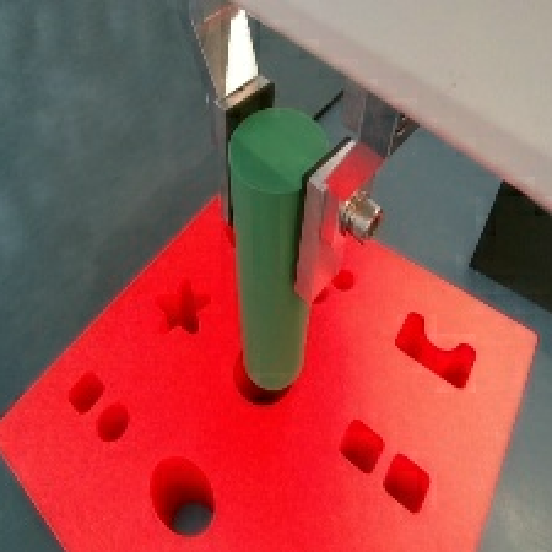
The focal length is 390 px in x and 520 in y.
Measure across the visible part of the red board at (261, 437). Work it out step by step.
True size ≈ 24.9 cm
Edge pixels: (42, 375), (488, 503)
Size in the image = √((488 − 42)² + (503 − 375)²) = 464 px
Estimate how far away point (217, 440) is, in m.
0.206
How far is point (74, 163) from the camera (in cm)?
30.5
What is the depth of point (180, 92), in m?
0.356
